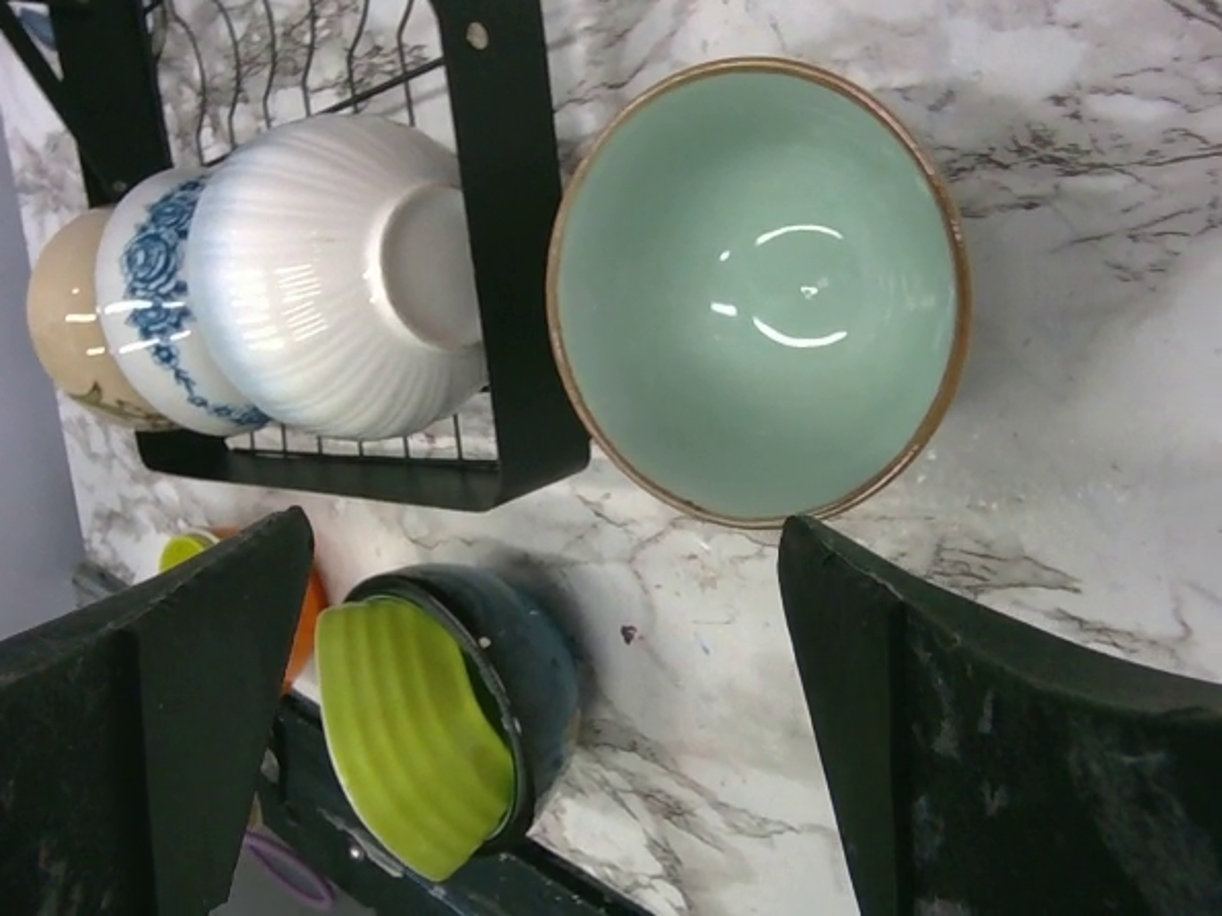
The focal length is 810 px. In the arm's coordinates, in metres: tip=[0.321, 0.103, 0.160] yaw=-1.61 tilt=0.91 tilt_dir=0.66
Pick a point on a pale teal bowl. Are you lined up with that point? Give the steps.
Pale teal bowl: pixel (760, 290)
Spot straight below the gripper: (810, 424)
Gap right in the picture ~ -0.028 m
Gap up in the picture ~ 0.037 m
Picture right, in the arm's axes = (cos(yaw), sin(yaw)) = (cos(-1.61), sin(-1.61)) = (-0.039, -0.999)
Picture up, in the arm's axes = (-sin(yaw), cos(yaw)) = (0.999, -0.039)
Move = gap right * picture right + gap up * picture up = -0.028 * (-0.039, -0.999) + 0.037 * (0.999, -0.039) = (0.038, 0.027) m
Target = tip + move = (0.321, 0.103) + (0.038, 0.027) = (0.359, 0.130) m
Length of the move = sqrt(0.038**2 + 0.027**2) = 0.047 m
Lined up (within 0.02 m)? 0.047 >= 0.02, so no
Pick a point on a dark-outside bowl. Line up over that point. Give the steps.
Dark-outside bowl: pixel (535, 680)
Spot straight below the gripper: (810, 424)
Gap right in the picture ~ -0.098 m
Gap up in the picture ~ -0.111 m
Picture right, in the arm's axes = (cos(yaw), sin(yaw)) = (cos(-1.61), sin(-1.61)) = (-0.039, -0.999)
Picture up, in the arm's axes = (-sin(yaw), cos(yaw)) = (0.999, -0.039)
Move = gap right * picture right + gap up * picture up = -0.098 * (-0.039, -0.999) + (-0.111) * (0.999, -0.039) = (-0.107, 0.102) m
Target = tip + move = (0.321, 0.103) + (-0.107, 0.102) = (0.214, 0.205) m
Length of the move = sqrt((-0.107)**2 + 0.102**2) = 0.148 m
Lined up to begin with (within 0.02 m)? 0.148 >= 0.02, so no
